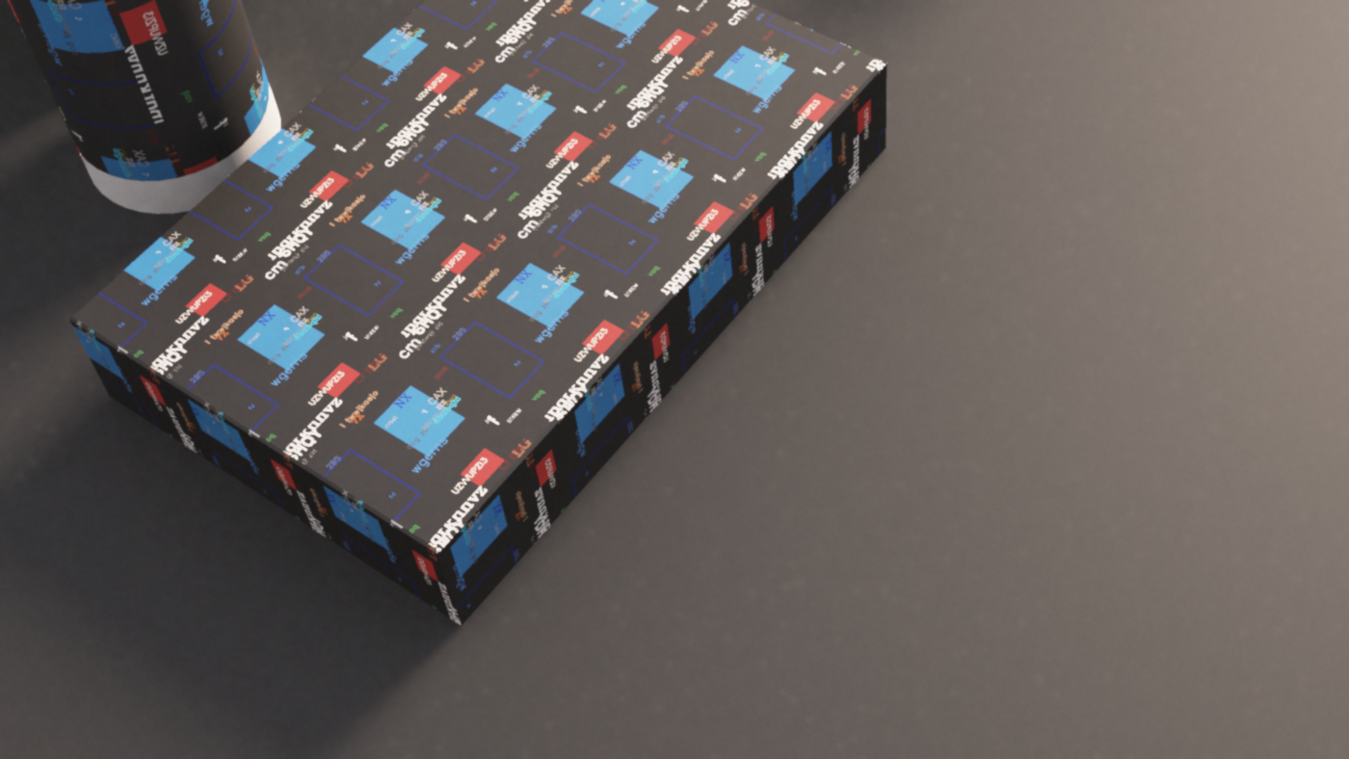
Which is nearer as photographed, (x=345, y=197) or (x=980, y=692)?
(x=980, y=692)

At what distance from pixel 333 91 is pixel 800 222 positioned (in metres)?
0.144

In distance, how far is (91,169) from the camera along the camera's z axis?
24.06 inches

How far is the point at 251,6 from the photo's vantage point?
2.190ft

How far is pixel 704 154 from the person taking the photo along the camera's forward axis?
55.9 centimetres

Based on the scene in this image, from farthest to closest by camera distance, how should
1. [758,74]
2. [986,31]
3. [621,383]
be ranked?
1. [986,31]
2. [758,74]
3. [621,383]

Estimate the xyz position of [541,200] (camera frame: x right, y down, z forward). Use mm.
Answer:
(-38, -50, 553)

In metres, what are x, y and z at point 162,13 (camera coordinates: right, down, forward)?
(-0.144, -0.103, 0.555)

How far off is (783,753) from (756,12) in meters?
0.229

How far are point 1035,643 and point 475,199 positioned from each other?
7.76 inches

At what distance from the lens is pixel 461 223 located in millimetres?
550

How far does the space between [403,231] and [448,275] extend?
0.072 ft

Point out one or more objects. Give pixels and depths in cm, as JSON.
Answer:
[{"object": "box", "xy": [485, 265], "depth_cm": 54.0}]

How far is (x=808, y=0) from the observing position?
2.124ft

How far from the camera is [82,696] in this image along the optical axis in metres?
0.512

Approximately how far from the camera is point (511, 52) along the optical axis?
0.590 meters

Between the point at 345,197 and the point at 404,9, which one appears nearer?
the point at 345,197

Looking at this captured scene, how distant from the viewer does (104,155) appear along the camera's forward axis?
23.47 inches
